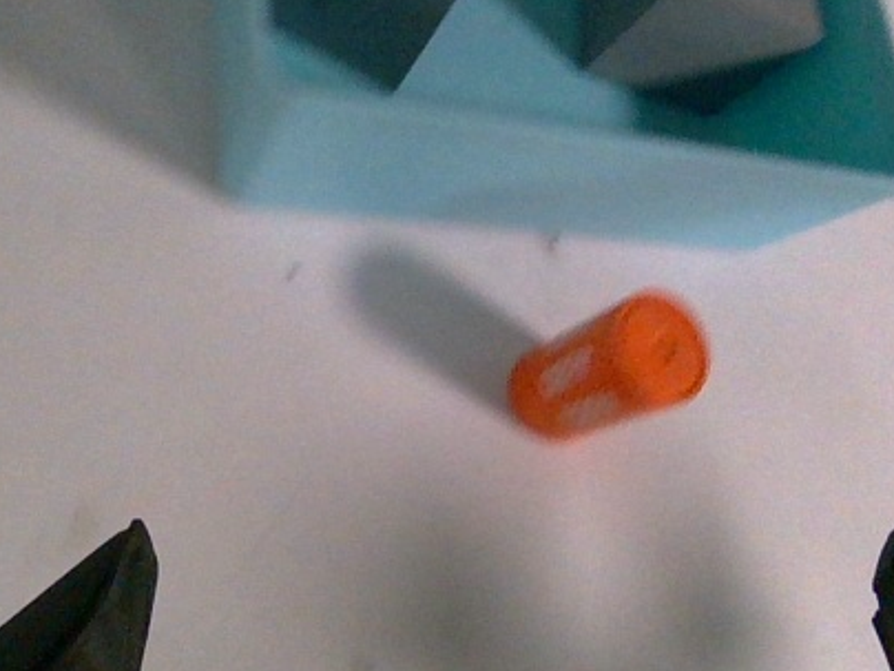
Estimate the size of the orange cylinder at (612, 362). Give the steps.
True size ≈ 8.7 cm
Opposite edges: (508, 398), (699, 334)
Size in the image = √((699 - 508)² + (398 - 334)²) = 201 px
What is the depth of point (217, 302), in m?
0.351
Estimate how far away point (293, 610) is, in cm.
33.1
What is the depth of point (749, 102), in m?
0.476
